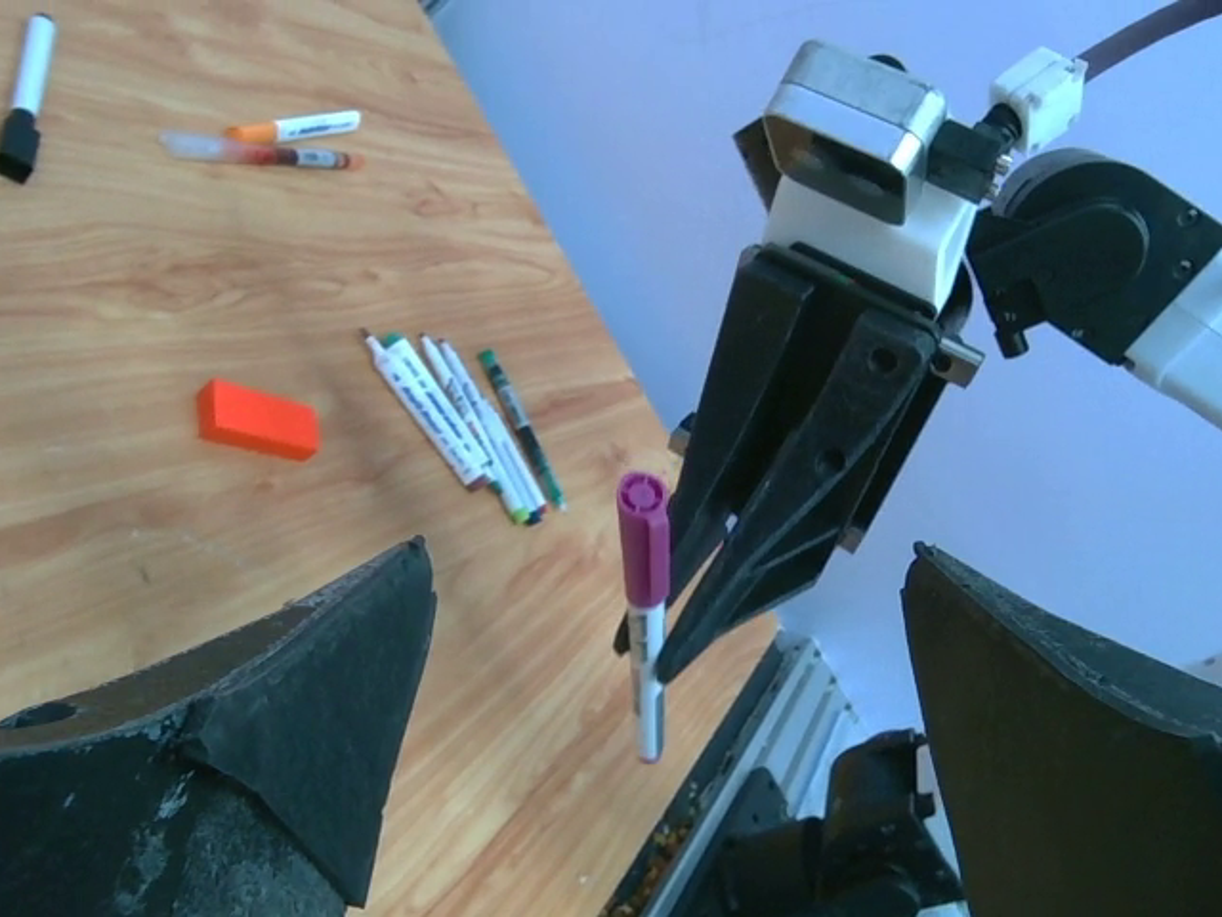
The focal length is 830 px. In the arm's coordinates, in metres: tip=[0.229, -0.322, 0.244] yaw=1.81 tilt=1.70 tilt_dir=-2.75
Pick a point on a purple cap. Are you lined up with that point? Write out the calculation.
Purple cap: at (642, 491)
Where the gripper would land if lowered straight down: (67, 905)
Gap right in the picture ≈ 0.012 m
Gap up in the picture ≈ 0.042 m
Picture right, in the arm's axes = (cos(yaw), sin(yaw)) = (cos(1.81), sin(1.81)) = (-0.237, 0.972)
Picture up, in the arm's axes = (-sin(yaw), cos(yaw)) = (-0.972, -0.237)
Move = gap right × picture right + gap up × picture up = 0.012 × (-0.237, 0.972) + 0.042 × (-0.972, -0.237) = (-0.044, 0.002) m
Goal = tip + move = (0.229, -0.322) + (-0.044, 0.002) = (0.185, -0.320) m
Distance to move = √((-0.044)² + 0.002²) = 0.044 m
Lined up (within 0.02 m)? 0.044 ≥ 0.02, so no
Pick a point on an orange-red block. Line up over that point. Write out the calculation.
Orange-red block: at (260, 421)
Where the gripper would land if lowered straight down: (67, 905)
Gap right in the picture ≈ -0.030 m, after correcting for the viewing angle (in raw pixels, the point is right of the landing spot)
Gap up in the picture ≈ 0.193 m
Picture right, in the arm's axes = (cos(yaw), sin(yaw)) = (cos(1.81), sin(1.81)) = (-0.237, 0.972)
Picture up, in the arm's axes = (-sin(yaw), cos(yaw)) = (-0.972, -0.237)
Move = gap right × picture right + gap up × picture up = -0.030 × (-0.237, 0.972) + 0.193 × (-0.972, -0.237) = (-0.180, -0.075) m
Goal = tip + move = (0.229, -0.322) + (-0.180, -0.075) = (0.049, -0.397) m
Distance to move = √((-0.180)² + (-0.075)²) = 0.195 m
Already lined up (within 0.02 m)? 0.195 ≥ 0.02, so no
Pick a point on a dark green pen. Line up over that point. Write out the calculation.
Dark green pen: at (485, 358)
Where the gripper would land if lowered straight down: (67, 905)
Gap right in the picture ≈ 0.067 m
Gap up in the picture ≈ 0.369 m
Picture right, in the arm's axes = (cos(yaw), sin(yaw)) = (cos(1.81), sin(1.81)) = (-0.237, 0.972)
Picture up, in the arm's axes = (-sin(yaw), cos(yaw)) = (-0.972, -0.237)
Move = gap right × picture right + gap up × picture up = 0.067 × (-0.237, 0.972) + 0.369 × (-0.972, -0.237) = (-0.375, -0.022) m
Goal = tip + move = (0.229, -0.322) + (-0.375, -0.022) = (-0.146, -0.344) m
Distance to move = √((-0.375)² + (-0.022)²) = 0.376 m
Already lined up (within 0.02 m)? 0.376 ≥ 0.02, so no
